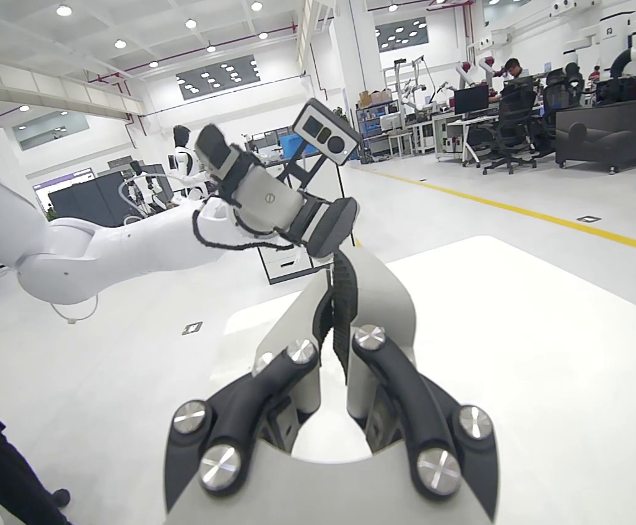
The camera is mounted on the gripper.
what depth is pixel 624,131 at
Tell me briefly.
Pixel 624,131 sits about 9 ft away.
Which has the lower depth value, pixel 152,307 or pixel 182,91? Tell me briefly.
Pixel 152,307 is closest.
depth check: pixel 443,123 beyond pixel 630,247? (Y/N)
Y
